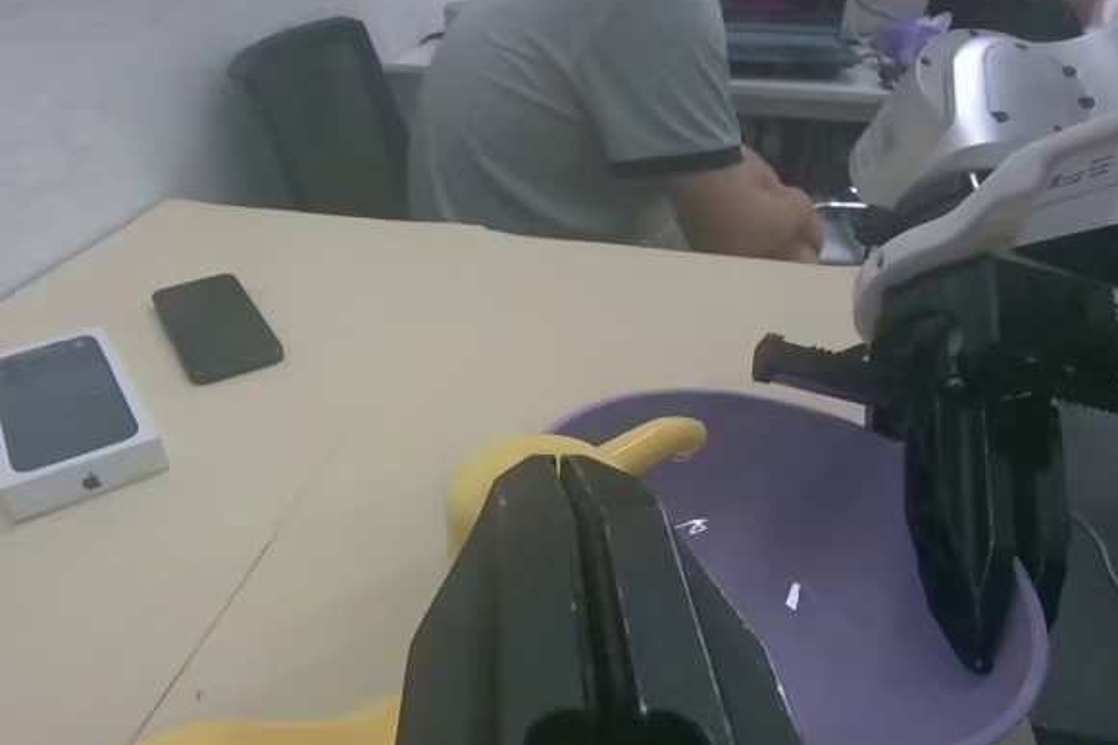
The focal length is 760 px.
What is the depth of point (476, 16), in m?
0.859
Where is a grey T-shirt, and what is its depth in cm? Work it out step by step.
Pixel: (578, 85)
Edge pixels: (418, 106), (732, 106)
Span in pixels = 732 - 418 = 314 px
True span: about 36.5 cm
Depth = focal length * true span / span in pixels = 760 * 36.5 / 314 = 88.3 cm
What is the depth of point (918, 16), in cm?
119.5
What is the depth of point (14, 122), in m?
0.642
